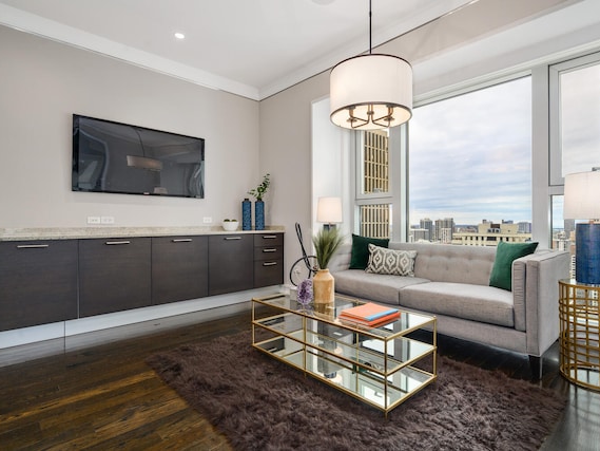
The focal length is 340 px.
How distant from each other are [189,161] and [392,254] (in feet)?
8.42

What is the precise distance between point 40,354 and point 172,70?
3.07 meters

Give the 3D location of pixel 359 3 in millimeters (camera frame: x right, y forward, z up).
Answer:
(504, 2895, 1882)

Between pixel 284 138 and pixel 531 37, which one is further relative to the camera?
pixel 284 138

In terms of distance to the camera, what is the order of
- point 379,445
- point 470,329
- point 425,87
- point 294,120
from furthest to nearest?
point 294,120, point 425,87, point 470,329, point 379,445

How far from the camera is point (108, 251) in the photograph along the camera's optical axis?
3119 millimetres

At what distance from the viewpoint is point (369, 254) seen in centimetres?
368

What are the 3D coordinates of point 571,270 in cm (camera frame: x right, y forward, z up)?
(223, 275, -37)

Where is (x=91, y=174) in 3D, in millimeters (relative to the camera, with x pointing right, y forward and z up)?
(-2023, 3404, 492)

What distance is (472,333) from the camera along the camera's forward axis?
240 centimetres

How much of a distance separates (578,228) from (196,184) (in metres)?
3.67

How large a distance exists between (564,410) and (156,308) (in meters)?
3.45

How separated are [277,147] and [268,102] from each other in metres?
0.66

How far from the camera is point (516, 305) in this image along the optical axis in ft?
7.22

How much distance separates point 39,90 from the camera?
10.4 ft

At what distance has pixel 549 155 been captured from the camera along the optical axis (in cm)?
287

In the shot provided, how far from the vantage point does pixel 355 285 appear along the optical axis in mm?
3210

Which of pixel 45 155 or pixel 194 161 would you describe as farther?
pixel 194 161

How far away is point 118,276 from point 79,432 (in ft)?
5.65

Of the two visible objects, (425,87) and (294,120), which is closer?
(425,87)

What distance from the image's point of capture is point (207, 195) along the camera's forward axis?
4.28 metres

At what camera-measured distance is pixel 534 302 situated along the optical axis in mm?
2108

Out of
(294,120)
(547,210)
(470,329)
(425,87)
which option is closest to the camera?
(470,329)
